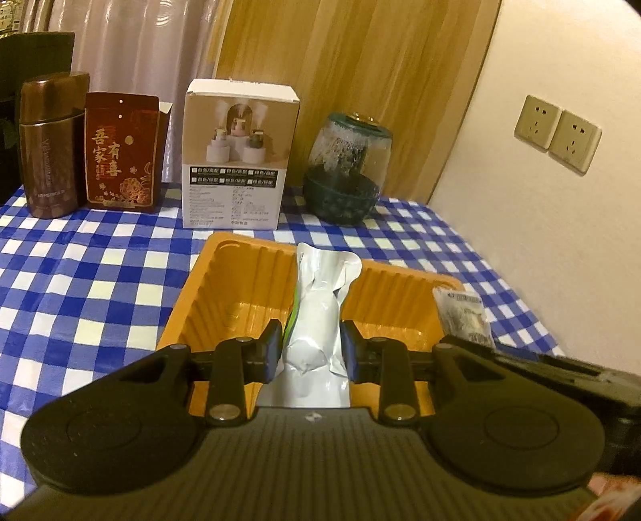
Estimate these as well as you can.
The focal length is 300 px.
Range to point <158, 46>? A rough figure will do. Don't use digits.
Thirty-five inches
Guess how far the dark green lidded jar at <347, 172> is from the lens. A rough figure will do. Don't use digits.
Sixteen inches
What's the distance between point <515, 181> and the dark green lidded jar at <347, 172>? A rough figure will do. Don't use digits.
Thirteen inches
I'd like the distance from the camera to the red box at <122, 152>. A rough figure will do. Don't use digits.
Twelve inches
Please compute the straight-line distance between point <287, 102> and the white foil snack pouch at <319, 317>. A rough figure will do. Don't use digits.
Eleven inches
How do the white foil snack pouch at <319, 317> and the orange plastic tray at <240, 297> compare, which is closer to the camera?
The white foil snack pouch
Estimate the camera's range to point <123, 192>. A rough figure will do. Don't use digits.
Fourteen inches
